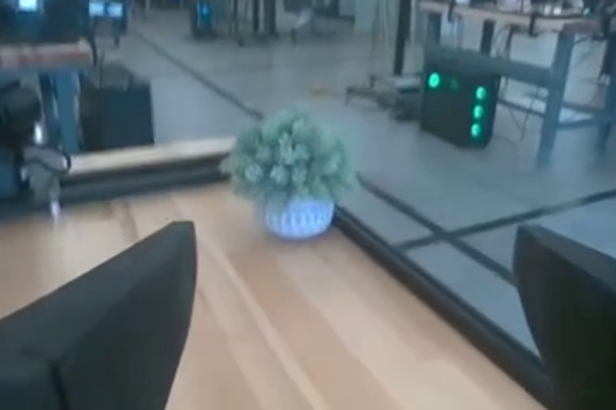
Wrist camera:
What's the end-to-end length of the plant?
14.5 centimetres
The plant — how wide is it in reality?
9.7 centimetres
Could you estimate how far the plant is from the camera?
59.9 centimetres
